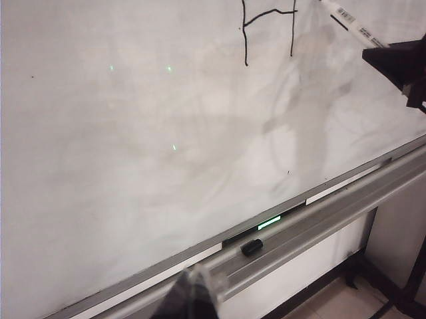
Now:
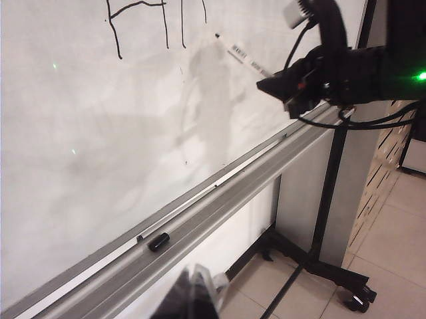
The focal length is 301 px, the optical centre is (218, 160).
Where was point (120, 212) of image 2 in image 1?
[221, 212]
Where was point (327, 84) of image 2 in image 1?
out of view
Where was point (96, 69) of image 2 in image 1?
[223, 74]
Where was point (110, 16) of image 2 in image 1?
[244, 25]
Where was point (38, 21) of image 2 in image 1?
[183, 28]
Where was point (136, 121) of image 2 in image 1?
[249, 126]
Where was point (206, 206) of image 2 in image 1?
[302, 219]
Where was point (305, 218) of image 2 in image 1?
[402, 250]
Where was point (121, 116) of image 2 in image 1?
[237, 120]
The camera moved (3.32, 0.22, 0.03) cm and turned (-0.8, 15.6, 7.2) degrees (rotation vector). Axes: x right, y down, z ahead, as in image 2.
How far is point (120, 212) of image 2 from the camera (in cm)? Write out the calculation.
Match in image 1: (221, 212)
Lens distortion: small
Corrected for the turn = (221, 212) rotated by (0.8, -15.6, -7.2) degrees = (144, 214)
Shift in x = 144 − 120 = 24 px
Pixels from centre = 144 − 218 = -74 px
Depth = (focal length × move right − pixels from centre × move ahead) ÷ shift = (301 × 3.32 − (-74) × 0.03) ÷ 24 = (999.32 − (-2.22)) ÷ 24 = 1001.54 ÷ 24 = 41.7 cm
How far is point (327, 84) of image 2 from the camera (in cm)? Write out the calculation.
Match in image 1: out of view, so can't triangulate
Depth by eye ≈ 33.4 cm
